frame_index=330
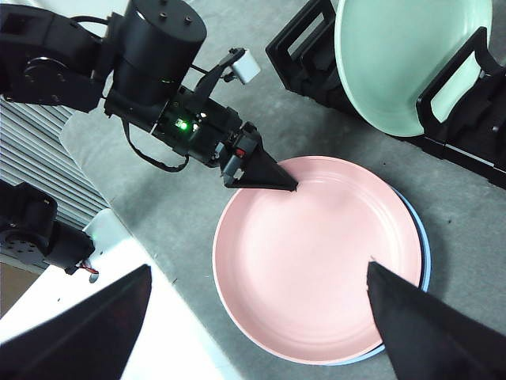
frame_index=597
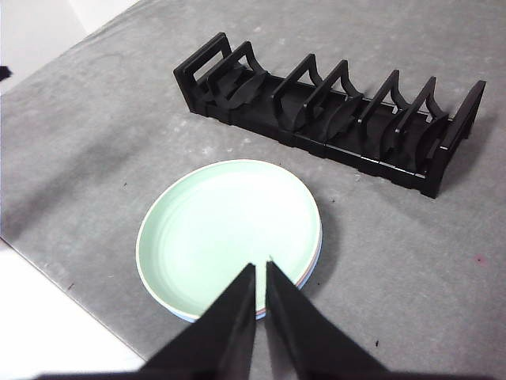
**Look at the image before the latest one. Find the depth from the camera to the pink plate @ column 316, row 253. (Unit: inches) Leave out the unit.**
15.3

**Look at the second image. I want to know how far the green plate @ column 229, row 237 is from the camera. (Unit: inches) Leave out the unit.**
16.5

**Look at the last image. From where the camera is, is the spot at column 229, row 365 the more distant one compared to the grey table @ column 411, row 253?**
no

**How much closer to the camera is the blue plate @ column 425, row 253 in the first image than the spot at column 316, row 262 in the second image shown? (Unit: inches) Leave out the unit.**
2.1

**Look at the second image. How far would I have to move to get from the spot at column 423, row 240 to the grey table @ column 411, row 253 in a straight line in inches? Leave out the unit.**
0.8

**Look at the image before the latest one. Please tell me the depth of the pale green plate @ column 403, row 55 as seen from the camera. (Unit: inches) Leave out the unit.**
14.7

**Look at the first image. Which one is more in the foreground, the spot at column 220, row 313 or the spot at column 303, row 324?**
spot at column 303, row 324

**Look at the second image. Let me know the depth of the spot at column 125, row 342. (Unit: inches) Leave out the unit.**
14.6

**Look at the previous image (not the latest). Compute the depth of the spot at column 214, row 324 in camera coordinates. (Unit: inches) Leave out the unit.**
16.2

